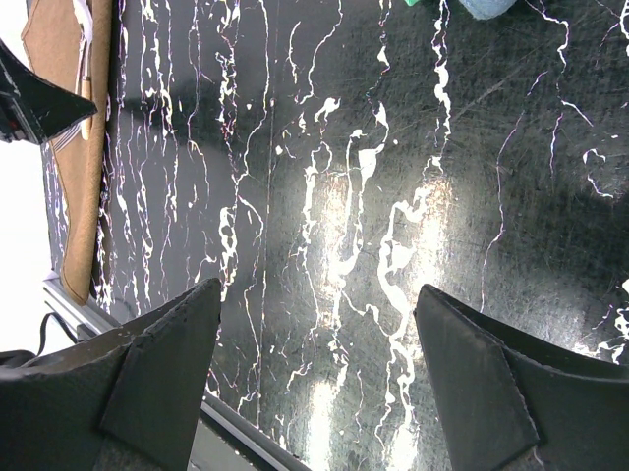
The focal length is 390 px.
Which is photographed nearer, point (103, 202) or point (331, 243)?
point (331, 243)

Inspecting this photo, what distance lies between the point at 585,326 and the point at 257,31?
0.28 meters

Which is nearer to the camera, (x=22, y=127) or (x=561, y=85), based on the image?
(x=561, y=85)

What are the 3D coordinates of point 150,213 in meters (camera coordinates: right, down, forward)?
(-0.191, -0.030, 0.436)

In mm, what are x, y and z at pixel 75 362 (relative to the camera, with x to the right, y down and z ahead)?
(-46, 23, 73)

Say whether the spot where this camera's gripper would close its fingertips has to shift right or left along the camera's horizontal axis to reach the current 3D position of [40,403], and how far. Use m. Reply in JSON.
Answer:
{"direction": "left", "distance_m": 0.038}

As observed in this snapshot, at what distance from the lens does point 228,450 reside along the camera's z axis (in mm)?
395

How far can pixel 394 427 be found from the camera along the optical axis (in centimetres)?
25.7

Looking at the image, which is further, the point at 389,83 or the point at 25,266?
the point at 25,266

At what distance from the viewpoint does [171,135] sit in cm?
38.6

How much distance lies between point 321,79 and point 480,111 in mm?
110

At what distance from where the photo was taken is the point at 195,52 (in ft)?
1.12

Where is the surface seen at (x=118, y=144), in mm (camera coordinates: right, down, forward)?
(-244, -116, 467)

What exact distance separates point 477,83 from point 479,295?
0.364 feet

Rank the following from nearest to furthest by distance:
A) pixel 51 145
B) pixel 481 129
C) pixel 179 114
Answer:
pixel 481 129, pixel 179 114, pixel 51 145

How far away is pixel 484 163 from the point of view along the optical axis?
198 mm

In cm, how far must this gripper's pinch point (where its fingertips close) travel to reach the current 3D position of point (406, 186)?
10.8

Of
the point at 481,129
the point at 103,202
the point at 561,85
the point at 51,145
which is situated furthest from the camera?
the point at 51,145

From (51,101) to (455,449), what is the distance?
0.47 m

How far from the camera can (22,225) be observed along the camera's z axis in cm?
71.5

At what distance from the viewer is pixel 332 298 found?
27.7cm

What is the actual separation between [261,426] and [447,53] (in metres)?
0.33

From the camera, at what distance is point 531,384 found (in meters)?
0.07

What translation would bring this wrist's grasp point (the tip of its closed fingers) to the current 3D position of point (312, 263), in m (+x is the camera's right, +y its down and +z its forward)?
(-0.003, -0.002, 0.136)

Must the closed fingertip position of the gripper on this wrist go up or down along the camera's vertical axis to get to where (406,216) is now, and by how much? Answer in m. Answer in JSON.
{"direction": "up", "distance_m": 0.033}

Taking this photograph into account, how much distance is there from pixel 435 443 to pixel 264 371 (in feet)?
0.52

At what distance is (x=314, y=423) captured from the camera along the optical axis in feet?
1.01
